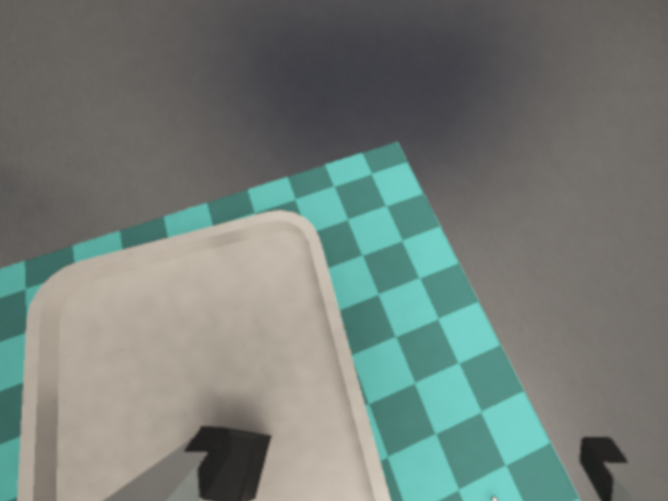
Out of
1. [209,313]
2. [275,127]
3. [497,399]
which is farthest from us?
[275,127]

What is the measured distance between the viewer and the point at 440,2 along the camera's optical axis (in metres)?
1.39

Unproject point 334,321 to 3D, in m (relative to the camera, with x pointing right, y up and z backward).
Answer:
(0.002, -0.041, -0.257)

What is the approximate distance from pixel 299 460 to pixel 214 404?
0.06 meters

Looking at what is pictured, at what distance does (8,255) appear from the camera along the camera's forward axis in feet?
3.81

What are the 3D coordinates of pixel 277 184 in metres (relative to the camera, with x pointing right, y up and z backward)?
(-0.040, 0.050, -0.321)

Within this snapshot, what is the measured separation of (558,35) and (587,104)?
306mm

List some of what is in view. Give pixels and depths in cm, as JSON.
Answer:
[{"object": "block", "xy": [241, 468], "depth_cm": 22.1}, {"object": "tray", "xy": [216, 363], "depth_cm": 27.3}]

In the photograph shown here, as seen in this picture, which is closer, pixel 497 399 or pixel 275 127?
pixel 497 399

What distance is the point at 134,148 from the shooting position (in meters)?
1.26

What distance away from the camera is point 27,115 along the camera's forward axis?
1337mm

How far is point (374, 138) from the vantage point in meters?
1.19

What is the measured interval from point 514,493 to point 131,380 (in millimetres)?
228

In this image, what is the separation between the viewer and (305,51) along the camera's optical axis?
4.423ft

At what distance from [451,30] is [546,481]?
4.703 feet

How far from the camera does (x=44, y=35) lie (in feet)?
4.82

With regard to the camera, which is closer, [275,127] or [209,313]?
[209,313]

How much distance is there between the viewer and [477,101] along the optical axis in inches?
47.51
